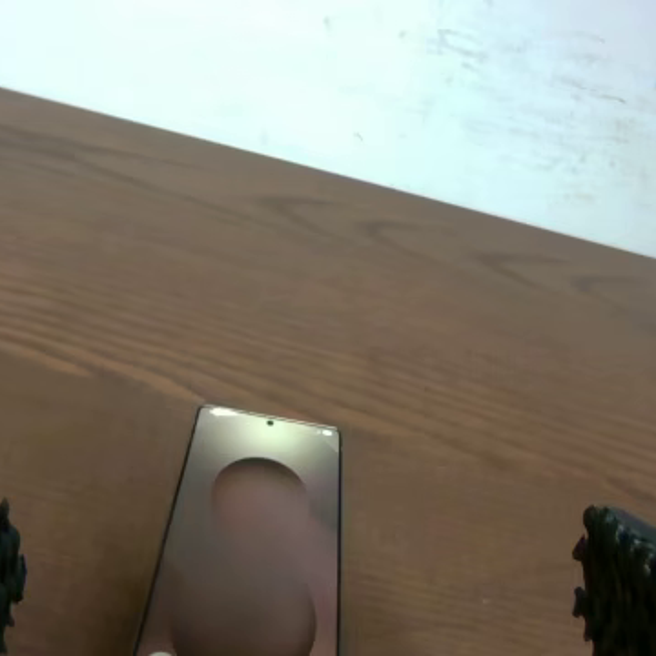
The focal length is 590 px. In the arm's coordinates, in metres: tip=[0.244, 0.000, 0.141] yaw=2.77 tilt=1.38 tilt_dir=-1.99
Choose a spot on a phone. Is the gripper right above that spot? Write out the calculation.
Phone: at (245, 591)
Going straight down, the gripper lands: below the image
Gap right in the image ≈ 0.011 m
Gap up in the image ≈ 0.075 m
Image right, in the arm's axes = (cos(yaw), sin(yaw)) = (cos(2.77), sin(2.77)) = (-0.932, 0.363)
Image up, in the arm's axes = (-sin(yaw), cos(yaw)) = (-0.363, -0.932)
Move = gap right × image right + gap up × image up = 0.011 × (-0.932, 0.363) + 0.075 × (-0.363, -0.932) = (-0.037, -0.066) m
Goal = tip + move = (0.244, 0.000) + (-0.037, -0.066) = (0.207, -0.066) m
Distance to move = √((-0.037)² + (-0.066)²) = 0.076 m
Lined up (within 0.02 m)? 0.076 ≥ 0.02, so no
